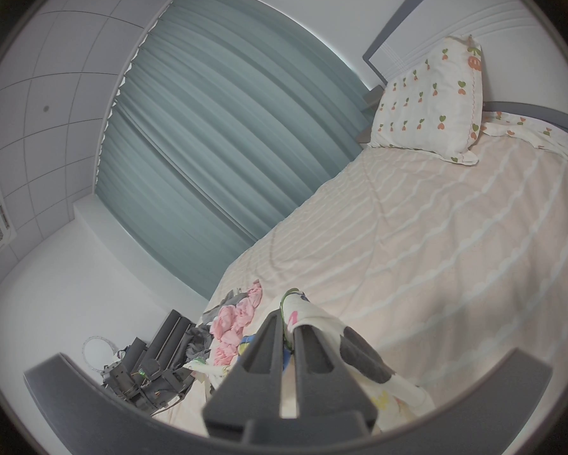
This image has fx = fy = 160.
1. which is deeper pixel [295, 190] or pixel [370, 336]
Pixel [295, 190].
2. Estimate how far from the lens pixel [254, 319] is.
About 55.5 centimetres.
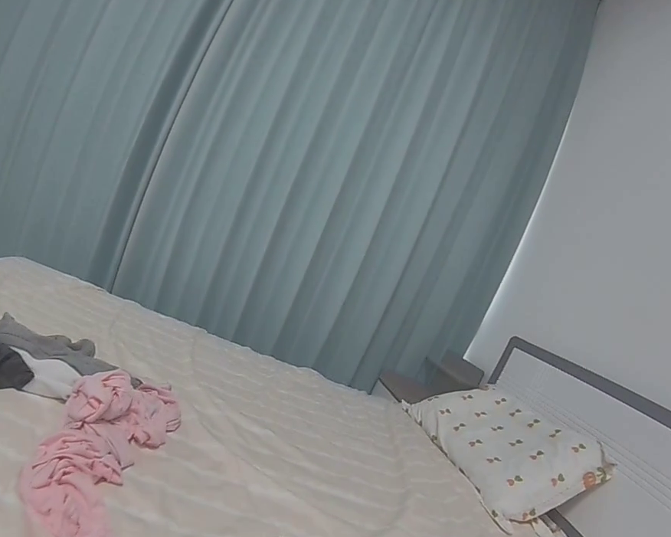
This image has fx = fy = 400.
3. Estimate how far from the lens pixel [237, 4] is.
About 154.6 centimetres.
